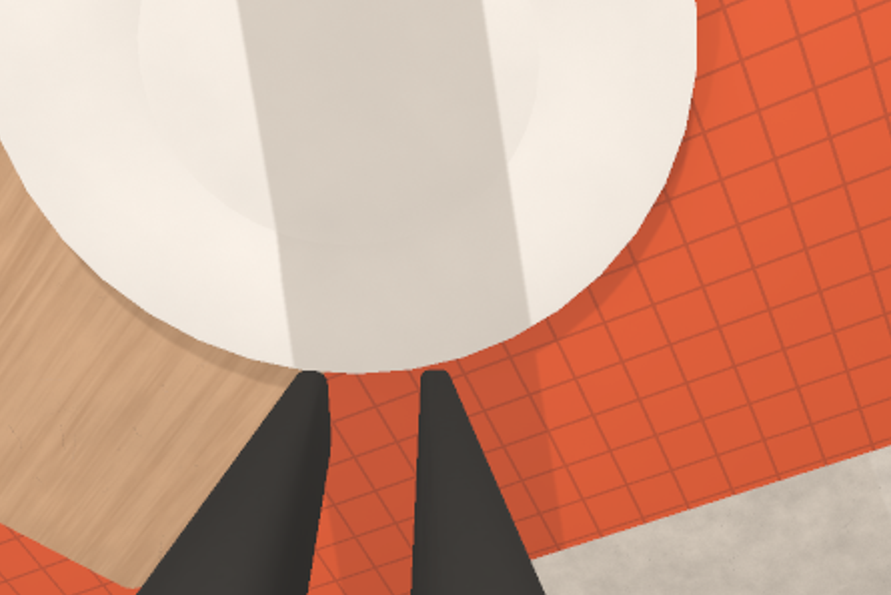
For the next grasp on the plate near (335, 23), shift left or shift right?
left
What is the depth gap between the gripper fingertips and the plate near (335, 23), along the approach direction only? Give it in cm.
21 cm
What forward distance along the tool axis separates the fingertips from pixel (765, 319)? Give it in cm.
21 cm
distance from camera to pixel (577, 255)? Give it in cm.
34 cm
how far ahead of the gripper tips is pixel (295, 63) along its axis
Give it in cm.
21 cm
